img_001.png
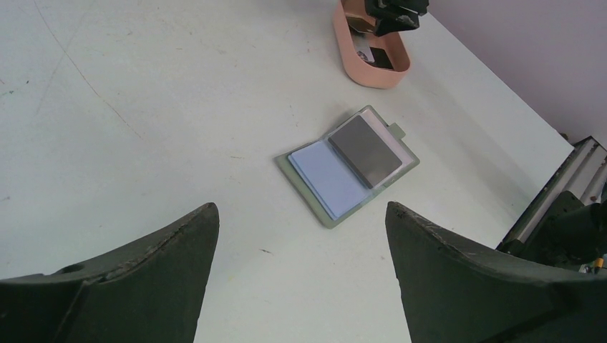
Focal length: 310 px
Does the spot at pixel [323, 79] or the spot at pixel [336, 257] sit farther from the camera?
the spot at pixel [323, 79]

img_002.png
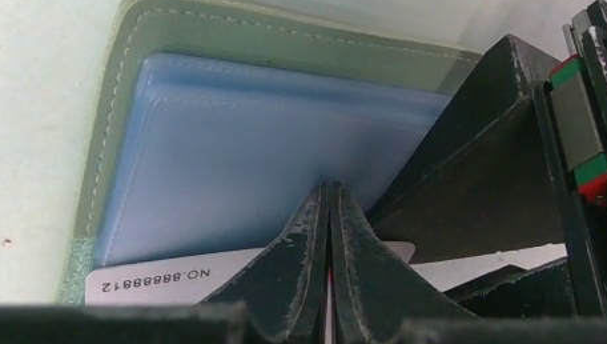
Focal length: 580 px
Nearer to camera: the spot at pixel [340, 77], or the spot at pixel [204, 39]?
the spot at pixel [204, 39]

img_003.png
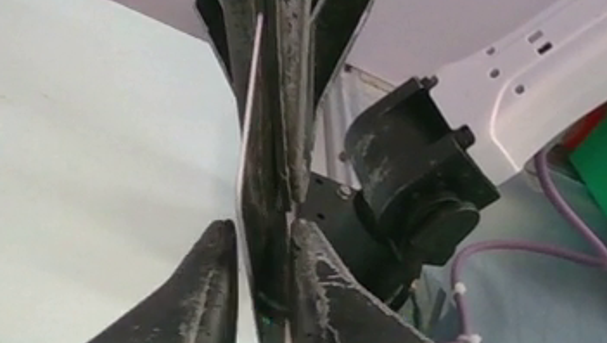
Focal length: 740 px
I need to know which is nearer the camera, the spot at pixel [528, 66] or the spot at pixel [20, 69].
the spot at pixel [528, 66]

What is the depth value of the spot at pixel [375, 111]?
18.0 in

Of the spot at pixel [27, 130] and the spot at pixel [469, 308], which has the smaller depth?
the spot at pixel [27, 130]

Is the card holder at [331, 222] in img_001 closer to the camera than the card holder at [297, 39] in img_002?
no

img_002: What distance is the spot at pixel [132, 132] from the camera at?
4.7 in

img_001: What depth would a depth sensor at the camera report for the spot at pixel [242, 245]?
12.2 in

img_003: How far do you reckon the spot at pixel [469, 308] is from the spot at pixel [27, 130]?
13.6 in

